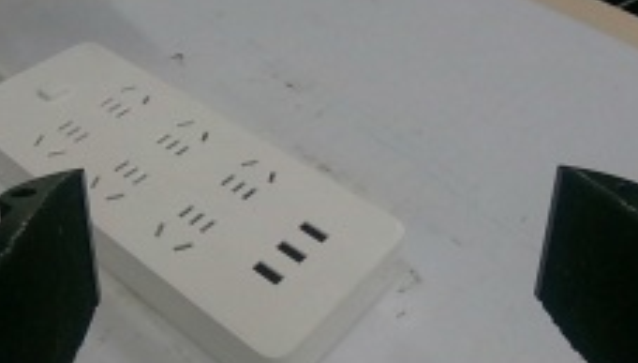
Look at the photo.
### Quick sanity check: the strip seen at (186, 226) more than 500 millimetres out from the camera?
no

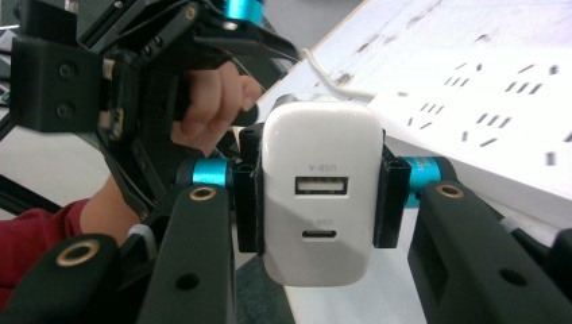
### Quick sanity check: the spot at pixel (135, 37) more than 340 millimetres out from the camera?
no

